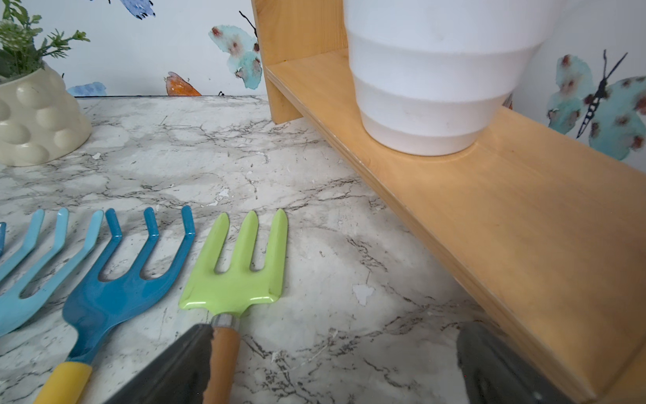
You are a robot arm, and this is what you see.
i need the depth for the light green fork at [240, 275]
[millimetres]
about 197 mm

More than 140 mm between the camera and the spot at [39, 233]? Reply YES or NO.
YES

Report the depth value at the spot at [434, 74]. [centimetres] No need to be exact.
about 13 cm

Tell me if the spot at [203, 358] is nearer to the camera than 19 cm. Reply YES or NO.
YES

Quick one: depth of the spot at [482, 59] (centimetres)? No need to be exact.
about 12 cm

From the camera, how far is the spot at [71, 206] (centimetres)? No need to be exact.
about 26 cm

